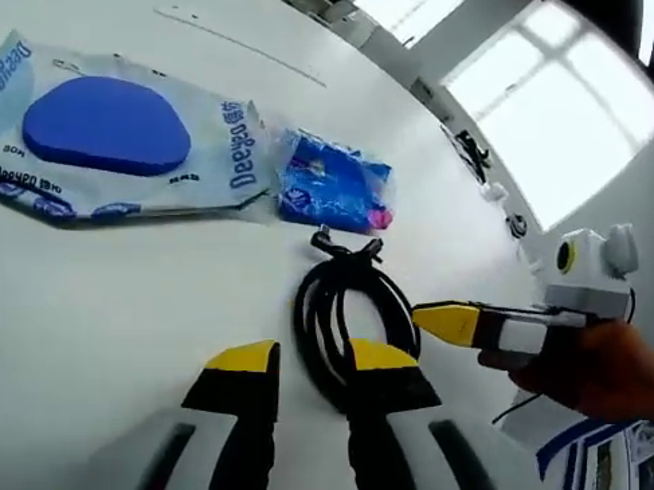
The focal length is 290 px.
Depth estimate for the point at [465, 49], please.
=> 83.3 inches.
Estimate depth: the point at [321, 121].
=> 12.5 inches.
Which is nearer to us in this shot, the point at [521, 277] or the point at [410, 97]?
=> The point at [521, 277].
I need to know which is nearer the camera, the point at [375, 114] or the point at [121, 395].
=> The point at [121, 395].
